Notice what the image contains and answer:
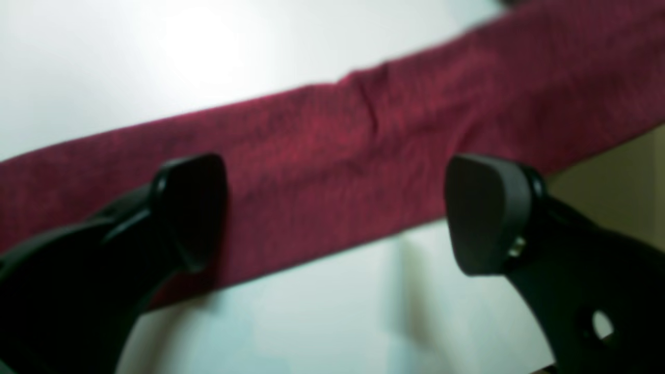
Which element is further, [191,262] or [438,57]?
[438,57]

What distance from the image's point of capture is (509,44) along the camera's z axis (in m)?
0.202

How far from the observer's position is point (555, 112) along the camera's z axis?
208 millimetres

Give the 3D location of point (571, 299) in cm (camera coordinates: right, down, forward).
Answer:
(4.8, 2.2, 5.7)

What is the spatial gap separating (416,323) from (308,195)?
0.332 feet

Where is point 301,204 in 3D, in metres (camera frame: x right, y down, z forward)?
(-0.021, 0.008, 0.160)

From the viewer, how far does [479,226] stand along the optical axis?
7.2 cm

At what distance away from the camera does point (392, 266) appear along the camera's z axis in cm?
16.9

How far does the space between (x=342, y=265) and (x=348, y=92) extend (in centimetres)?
10.1

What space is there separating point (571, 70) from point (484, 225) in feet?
0.730

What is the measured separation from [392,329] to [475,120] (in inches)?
5.83

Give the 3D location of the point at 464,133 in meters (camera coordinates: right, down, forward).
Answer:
(0.086, -0.039, 0.192)

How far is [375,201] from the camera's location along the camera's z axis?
17.0 cm

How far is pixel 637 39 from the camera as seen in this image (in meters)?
0.222

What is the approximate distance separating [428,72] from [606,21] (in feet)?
0.547

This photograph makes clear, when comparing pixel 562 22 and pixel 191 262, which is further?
pixel 562 22

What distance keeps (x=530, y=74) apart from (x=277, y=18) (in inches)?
7.19

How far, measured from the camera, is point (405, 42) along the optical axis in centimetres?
18.1

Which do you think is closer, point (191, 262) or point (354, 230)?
point (191, 262)

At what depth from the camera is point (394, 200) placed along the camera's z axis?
172 millimetres

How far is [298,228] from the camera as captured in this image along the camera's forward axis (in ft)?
0.518
